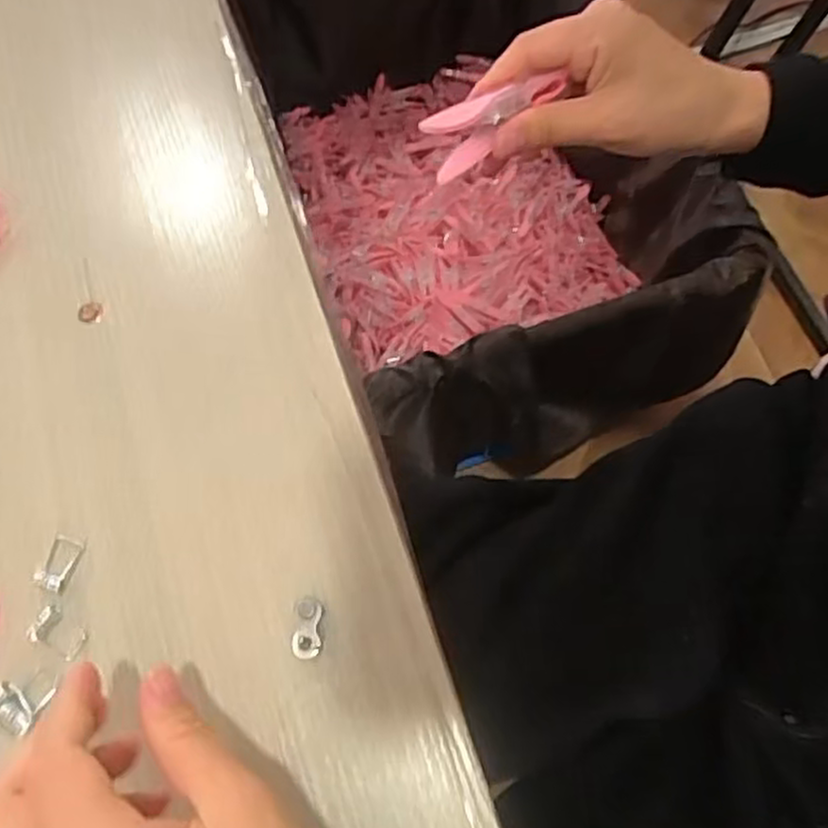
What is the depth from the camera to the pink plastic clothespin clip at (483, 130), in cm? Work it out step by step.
Edges: (437, 183), (567, 75)
Physical size across the line of sight: about 8.3 cm
Size in the image = sqrt((567 - 437)^2 + (183 - 75)^2) = 169 px
Focal length: about 740 px
Depth = focal length * physical size / size in the image = 740 * 8.3 / 169 = 36.3 cm
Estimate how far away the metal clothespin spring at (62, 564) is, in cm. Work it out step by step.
Edges: (73, 539), (44, 591)
Physical size across the line of sight: about 2.5 cm
Size in the image = sqrt((73 - 44)^2 + (591 - 539)^2) = 60 px
Depth = focal length * physical size / size in the image = 740 * 2.5 / 60 = 30.8 cm
